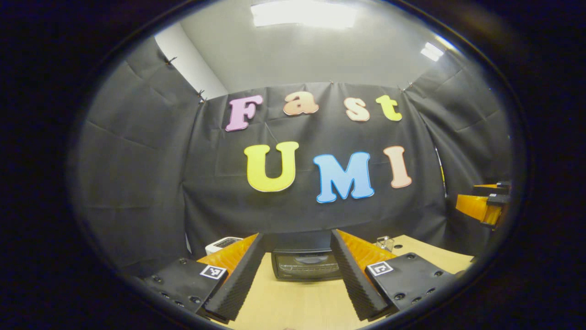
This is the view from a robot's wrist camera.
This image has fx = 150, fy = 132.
<question>What's the distance to the electric oven seen at (306, 265) from the camera position?</question>
<answer>~45.5 centimetres.</answer>
<question>If you measured straight from the surface at (226, 175) to the electric oven seen at (306, 265) with a ruler, what would you get?</question>
<answer>~77.3 centimetres.</answer>
<question>What's the length of the vector from the surface at (301, 251) to the surface at (203, 231)?</question>
<answer>~77.9 centimetres.</answer>
<question>Need the farther of the surface at (263, 126) and the surface at (267, 73) from the camera.</question>
<answer>The surface at (267, 73).</answer>
<question>If I drew a straight line from the surface at (267, 73) to the surface at (263, 126), how long would it be?</question>
<answer>~189.0 centimetres.</answer>
<question>Tell me how far into the scene the surface at (203, 231) sits, measured from the camera.</question>
<answer>~81.5 centimetres.</answer>
